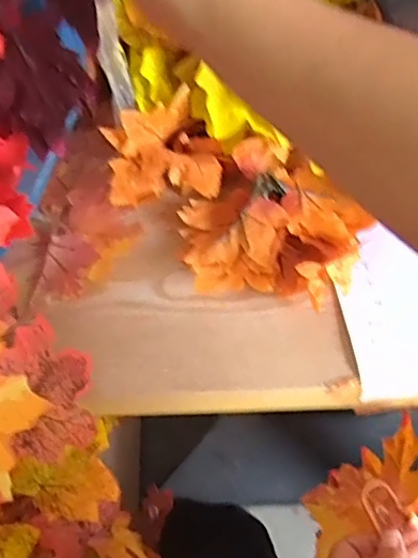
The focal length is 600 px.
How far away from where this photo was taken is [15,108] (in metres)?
0.437

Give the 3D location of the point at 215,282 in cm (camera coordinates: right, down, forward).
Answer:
(0.5, 0.3, 46.1)

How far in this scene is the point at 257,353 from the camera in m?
0.452

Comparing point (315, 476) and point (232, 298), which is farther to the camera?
point (315, 476)

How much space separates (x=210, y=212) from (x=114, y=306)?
0.372ft

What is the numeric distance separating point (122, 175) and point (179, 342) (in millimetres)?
141

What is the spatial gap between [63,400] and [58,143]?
18.4 centimetres

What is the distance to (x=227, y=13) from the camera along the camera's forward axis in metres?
0.271

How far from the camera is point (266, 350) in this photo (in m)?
0.451

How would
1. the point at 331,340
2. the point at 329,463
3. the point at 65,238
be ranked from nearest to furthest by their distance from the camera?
the point at 331,340 < the point at 65,238 < the point at 329,463

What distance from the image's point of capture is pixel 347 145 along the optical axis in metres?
0.256

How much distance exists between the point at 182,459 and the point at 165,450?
1.45 inches

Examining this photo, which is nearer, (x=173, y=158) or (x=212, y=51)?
(x=212, y=51)

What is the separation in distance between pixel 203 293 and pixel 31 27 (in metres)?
0.223

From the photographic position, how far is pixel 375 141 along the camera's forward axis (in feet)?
0.811

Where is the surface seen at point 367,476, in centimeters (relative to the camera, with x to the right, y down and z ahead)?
(13.4, 16.7, 51.0)

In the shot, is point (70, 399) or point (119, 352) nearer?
point (70, 399)

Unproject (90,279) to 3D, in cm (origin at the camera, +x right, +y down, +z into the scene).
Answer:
(-9.4, 0.1, 47.3)

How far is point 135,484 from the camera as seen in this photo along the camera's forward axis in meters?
1.109

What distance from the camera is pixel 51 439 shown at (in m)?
0.384

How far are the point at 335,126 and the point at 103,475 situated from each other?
31.0 cm

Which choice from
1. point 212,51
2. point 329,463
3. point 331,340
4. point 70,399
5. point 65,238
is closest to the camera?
point 212,51

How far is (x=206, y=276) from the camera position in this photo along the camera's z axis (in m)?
0.462
